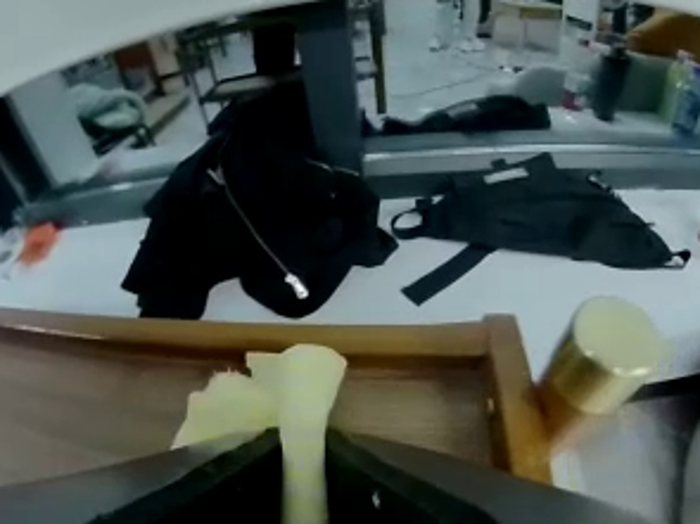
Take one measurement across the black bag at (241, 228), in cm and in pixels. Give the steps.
Physical size ≈ 37.9 cm
Opposite edges: (137, 299), (330, 169)
Size in the image = √((330 − 137)² + (299 − 169)²) = 233 px
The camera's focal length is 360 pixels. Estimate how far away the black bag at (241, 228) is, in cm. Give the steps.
Distance = focal length × physical size / size in the image = 360 × 37.9 / 233 = 58.6 cm
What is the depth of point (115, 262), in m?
0.68
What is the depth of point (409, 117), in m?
0.83
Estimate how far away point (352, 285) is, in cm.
52.9
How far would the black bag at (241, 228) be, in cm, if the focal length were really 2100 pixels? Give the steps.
Distance = focal length × physical size / size in the image = 2100 × 37.9 / 233 = 341.6 cm
